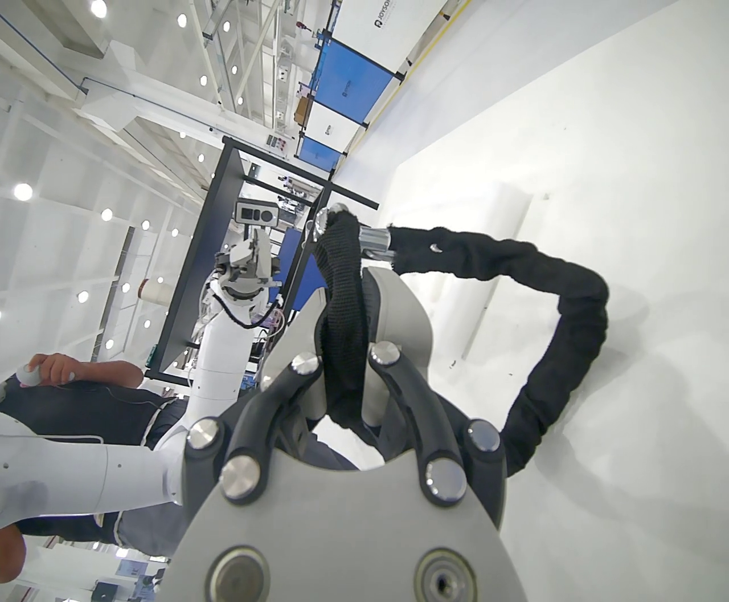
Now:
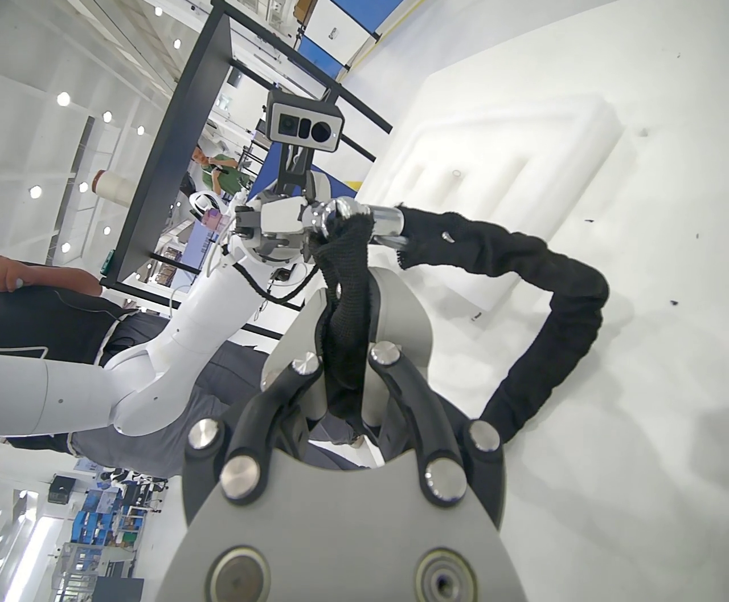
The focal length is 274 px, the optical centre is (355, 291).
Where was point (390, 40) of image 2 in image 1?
[378, 125]
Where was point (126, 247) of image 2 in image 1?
[167, 340]
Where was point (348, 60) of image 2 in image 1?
[345, 148]
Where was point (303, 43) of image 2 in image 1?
[305, 142]
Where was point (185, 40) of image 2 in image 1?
[208, 154]
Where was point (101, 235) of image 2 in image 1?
[142, 328]
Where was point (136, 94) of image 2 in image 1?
[170, 203]
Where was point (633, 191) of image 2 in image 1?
[543, 245]
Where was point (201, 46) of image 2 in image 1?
[219, 173]
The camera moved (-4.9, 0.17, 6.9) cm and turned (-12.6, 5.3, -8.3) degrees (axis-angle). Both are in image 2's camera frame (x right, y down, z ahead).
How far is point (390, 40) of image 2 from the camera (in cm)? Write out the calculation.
Match in image 1: (378, 125)
Lens distortion: too large to triangulate
Estimated depth ≈ 331.9 cm
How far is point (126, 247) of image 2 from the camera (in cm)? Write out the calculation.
Match in image 1: (167, 340)
Lens distortion: too large to triangulate
Estimated depth ≈ 64.3 cm
